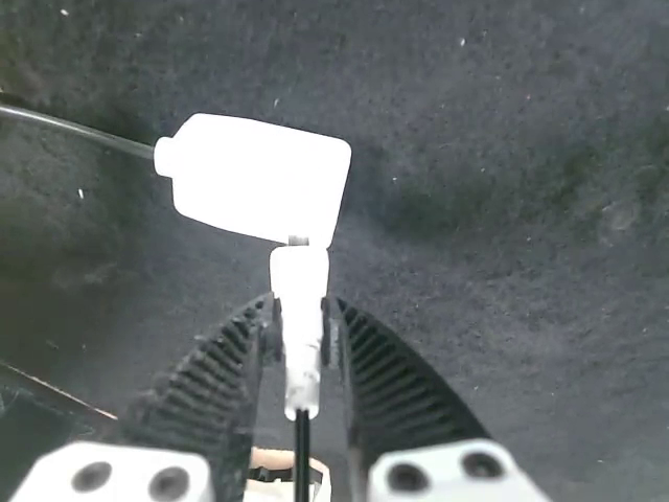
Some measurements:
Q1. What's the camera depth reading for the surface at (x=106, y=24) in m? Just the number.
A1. 0.128

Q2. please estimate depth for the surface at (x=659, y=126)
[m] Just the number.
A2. 0.129

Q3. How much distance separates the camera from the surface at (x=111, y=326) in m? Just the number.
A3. 0.205

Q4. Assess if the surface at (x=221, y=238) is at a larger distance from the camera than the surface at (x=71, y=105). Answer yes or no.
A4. Yes.

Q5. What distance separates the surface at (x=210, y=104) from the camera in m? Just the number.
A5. 0.138

